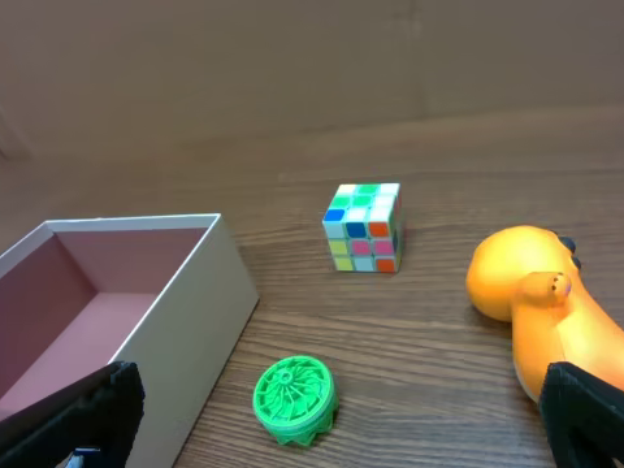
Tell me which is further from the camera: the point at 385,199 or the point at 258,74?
the point at 258,74

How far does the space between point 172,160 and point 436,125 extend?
42.5 centimetres

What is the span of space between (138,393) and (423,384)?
0.701ft

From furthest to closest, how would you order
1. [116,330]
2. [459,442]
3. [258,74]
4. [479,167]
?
[258,74], [479,167], [116,330], [459,442]

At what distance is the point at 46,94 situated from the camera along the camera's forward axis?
0.80 meters

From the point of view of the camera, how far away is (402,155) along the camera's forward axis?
1.721 ft

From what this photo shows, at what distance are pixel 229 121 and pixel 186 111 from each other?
3.12 inches

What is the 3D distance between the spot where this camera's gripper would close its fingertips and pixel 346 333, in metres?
0.23

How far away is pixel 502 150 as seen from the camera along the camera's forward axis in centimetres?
47.7

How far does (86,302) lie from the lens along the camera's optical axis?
1.398 ft

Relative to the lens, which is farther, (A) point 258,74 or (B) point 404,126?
(A) point 258,74

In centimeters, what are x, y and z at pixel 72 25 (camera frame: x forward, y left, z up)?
(69.2, 38.4, 33.5)

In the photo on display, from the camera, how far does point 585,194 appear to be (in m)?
0.38

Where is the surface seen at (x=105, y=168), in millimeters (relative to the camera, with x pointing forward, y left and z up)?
(757, 360, 115)

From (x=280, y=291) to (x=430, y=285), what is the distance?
131 mm

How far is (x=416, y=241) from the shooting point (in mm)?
386

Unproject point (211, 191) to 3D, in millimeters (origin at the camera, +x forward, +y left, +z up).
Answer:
(576, 134, 57)

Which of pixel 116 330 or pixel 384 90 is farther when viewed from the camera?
pixel 384 90

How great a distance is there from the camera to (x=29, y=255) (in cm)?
37.4

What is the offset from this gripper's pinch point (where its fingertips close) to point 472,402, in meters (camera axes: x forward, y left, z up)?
(0.156, -0.092, -0.068)

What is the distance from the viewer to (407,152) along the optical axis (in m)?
0.53

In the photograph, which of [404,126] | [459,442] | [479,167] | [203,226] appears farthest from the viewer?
[404,126]

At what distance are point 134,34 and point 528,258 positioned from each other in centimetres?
66.6

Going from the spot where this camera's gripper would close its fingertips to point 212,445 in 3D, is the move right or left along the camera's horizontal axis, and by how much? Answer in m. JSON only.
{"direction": "left", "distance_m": 0.069}

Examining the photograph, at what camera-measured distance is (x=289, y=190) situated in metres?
0.53

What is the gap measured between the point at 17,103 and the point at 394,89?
734mm

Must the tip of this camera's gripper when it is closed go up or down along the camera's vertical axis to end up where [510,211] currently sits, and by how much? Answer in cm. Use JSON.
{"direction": "up", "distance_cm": 5.6}
